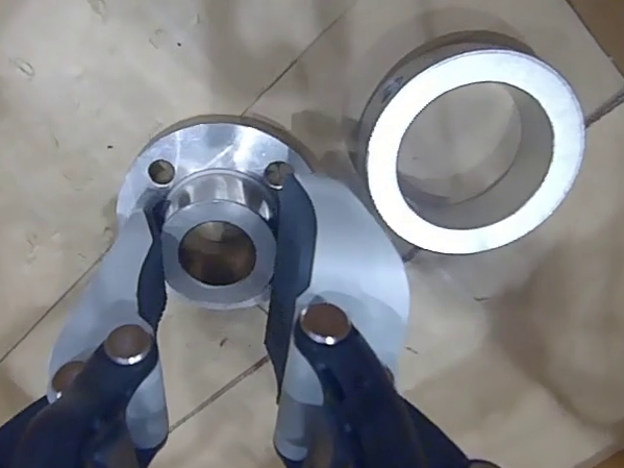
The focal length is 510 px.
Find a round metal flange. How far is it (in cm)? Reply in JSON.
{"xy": [523, 199], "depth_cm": 13.0}
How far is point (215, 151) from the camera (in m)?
0.131
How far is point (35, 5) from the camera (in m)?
0.127
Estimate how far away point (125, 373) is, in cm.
8.3
